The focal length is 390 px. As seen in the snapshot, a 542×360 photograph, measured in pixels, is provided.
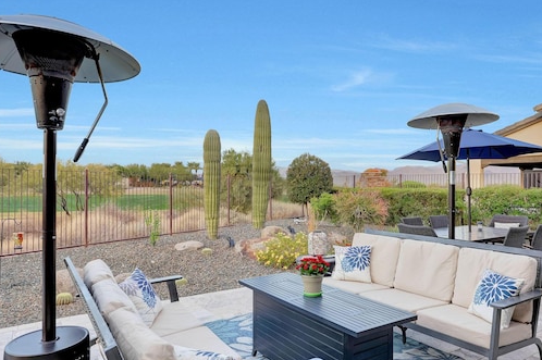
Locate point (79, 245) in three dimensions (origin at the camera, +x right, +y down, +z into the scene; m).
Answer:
(-3.99, 1.37, 8.31)

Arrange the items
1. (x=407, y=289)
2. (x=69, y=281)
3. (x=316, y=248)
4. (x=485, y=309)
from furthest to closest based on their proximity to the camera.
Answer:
(x=316, y=248), (x=69, y=281), (x=407, y=289), (x=485, y=309)

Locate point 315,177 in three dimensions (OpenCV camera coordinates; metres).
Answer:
(1.64, -0.08, 14.29)

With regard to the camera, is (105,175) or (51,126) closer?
(51,126)

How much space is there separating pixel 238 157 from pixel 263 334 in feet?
38.6

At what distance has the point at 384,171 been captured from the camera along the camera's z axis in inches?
635

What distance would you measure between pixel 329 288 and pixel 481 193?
8461 millimetres

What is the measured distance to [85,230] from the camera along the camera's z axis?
8151 millimetres

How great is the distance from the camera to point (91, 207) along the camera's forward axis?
9669mm

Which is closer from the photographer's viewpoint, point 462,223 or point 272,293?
point 272,293

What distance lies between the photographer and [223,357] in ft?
5.44

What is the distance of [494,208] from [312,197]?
5399 millimetres

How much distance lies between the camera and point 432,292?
3.50 m

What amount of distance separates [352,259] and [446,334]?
4.36ft

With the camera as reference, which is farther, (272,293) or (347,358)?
(272,293)

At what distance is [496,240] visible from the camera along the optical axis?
5.73m

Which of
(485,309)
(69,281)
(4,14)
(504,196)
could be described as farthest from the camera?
(504,196)

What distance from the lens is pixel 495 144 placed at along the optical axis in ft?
17.4

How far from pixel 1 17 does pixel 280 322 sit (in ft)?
8.58

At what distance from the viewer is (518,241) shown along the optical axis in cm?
510

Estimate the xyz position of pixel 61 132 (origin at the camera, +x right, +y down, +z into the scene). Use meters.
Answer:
(-1.02, -0.23, 1.93)

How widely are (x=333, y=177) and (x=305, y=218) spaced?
252 centimetres

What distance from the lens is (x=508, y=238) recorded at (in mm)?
4914
